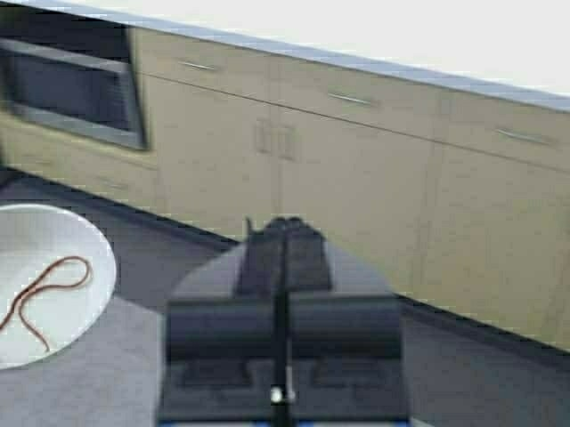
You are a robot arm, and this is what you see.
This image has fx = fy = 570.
<question>Can you see the floor? Format: JSON</question>
<answer>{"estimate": true}</answer>
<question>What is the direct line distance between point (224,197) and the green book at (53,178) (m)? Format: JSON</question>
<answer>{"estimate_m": null}</answer>
